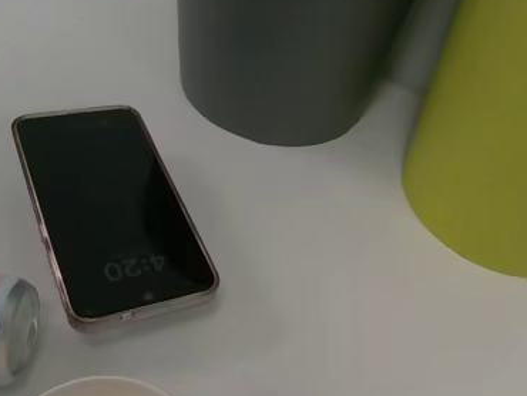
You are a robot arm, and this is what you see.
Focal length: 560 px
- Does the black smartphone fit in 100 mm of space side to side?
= yes
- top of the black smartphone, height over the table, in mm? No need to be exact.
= 38
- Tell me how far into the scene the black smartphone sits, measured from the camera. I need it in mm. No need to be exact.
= 301
